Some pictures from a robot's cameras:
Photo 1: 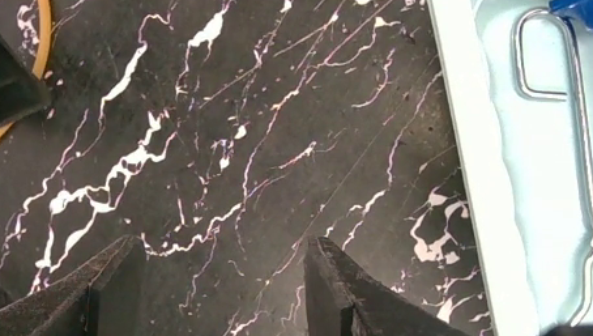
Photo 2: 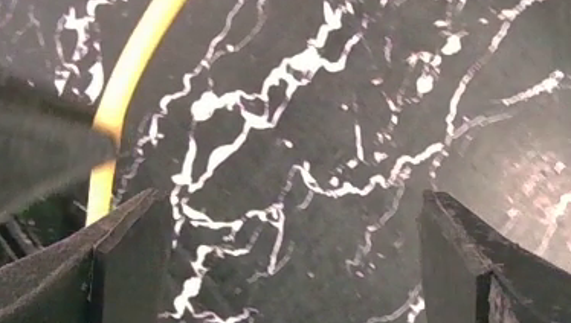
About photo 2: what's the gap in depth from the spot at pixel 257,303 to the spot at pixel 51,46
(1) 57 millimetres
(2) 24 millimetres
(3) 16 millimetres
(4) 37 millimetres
(1)
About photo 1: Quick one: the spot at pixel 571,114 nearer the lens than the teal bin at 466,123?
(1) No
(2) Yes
(1)
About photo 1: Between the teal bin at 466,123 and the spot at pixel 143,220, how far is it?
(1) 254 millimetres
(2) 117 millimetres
(1)
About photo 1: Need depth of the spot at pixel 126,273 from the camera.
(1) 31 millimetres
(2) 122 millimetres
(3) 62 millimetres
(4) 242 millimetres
(2)
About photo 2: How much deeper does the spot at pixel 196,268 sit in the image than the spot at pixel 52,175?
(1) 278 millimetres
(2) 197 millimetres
(2)
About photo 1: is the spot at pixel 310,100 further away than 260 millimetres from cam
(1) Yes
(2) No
(1)
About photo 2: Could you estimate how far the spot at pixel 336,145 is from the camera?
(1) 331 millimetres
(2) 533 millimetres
(1)
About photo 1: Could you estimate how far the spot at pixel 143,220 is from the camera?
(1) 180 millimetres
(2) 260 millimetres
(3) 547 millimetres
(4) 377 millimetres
(4)
